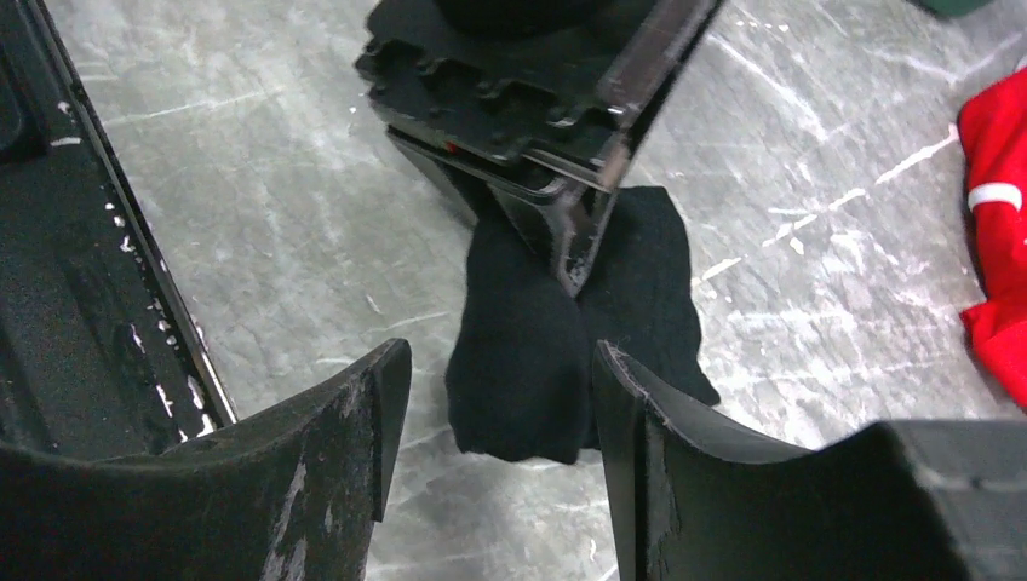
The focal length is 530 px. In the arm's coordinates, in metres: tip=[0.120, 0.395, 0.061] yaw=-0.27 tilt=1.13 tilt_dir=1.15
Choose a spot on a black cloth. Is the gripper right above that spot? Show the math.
Black cloth: pixel (518, 380)
Spot straight below the gripper: (479, 364)
Offset right in the image ≈ 0.013 m
Offset up in the image ≈ -0.006 m
Image right, in the arm's axes = (cos(yaw), sin(yaw)) = (cos(-0.27), sin(-0.27)) = (0.964, -0.267)
Image up, in the arm's axes = (-sin(yaw), cos(yaw)) = (0.267, 0.964)
Move = offset right × image right + offset up × image up = 0.013 × (0.964, -0.267) + (-0.006) × (0.267, 0.964) = (0.011, -0.009) m
New position = tip + move = (0.120, 0.395) + (0.011, -0.009) = (0.131, 0.386) m
Length of the move = √(0.011² + (-0.009)²) = 0.014 m
Lined up (within 0.02 m)? 0.014 < 0.02, so yes
